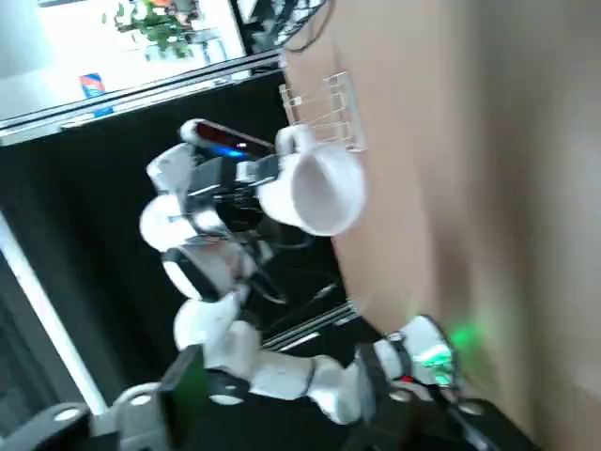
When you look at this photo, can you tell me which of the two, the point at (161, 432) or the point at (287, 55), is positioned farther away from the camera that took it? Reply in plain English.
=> Of the pair the point at (161, 432) and the point at (287, 55), the one farther out is the point at (287, 55).
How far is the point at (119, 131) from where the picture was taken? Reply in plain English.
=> The point at (119, 131) is at a depth of 1.42m.
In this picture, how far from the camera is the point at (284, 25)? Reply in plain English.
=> By my estimate, the point at (284, 25) is 1.32m from the camera.
